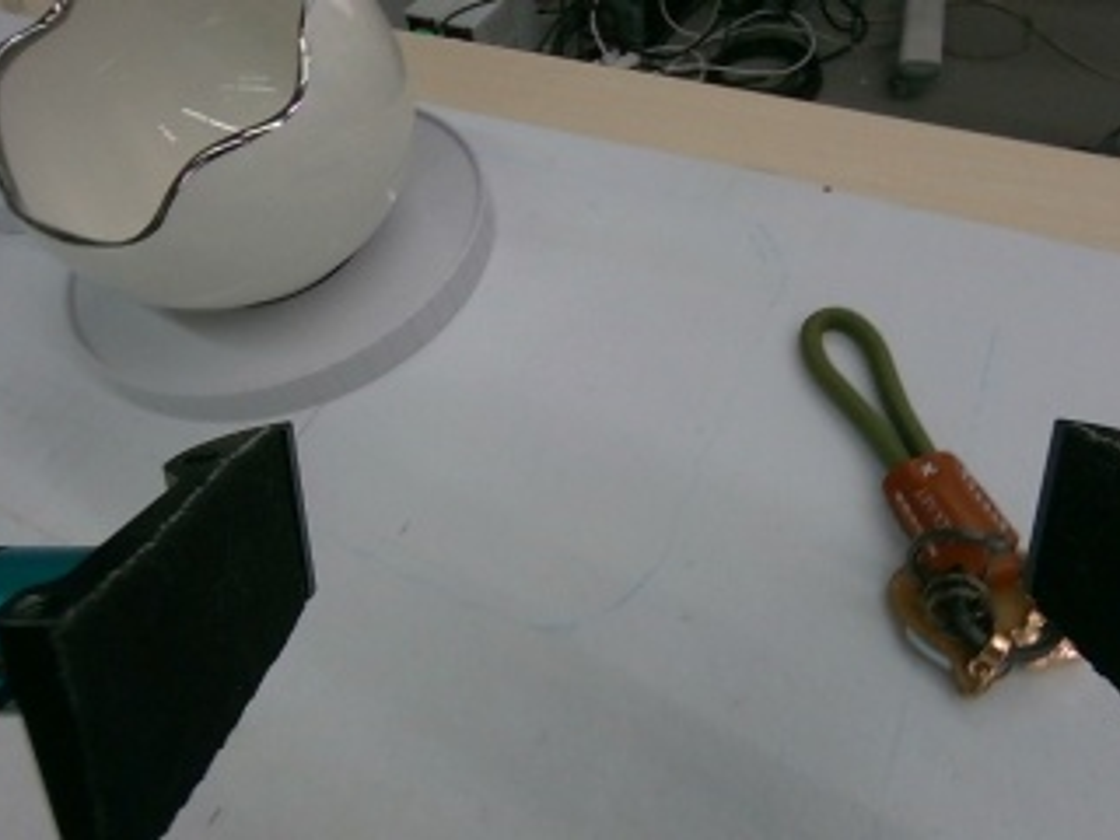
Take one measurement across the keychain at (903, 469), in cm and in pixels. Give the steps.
Real span ≈ 12.2 cm
Edge pixels: (824, 309), (1005, 672)
Apparent span = √((1005 − 824)² + (672 − 309)²) = 406 px
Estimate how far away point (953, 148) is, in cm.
33.2
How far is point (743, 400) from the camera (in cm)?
24.5
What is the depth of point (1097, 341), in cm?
24.3
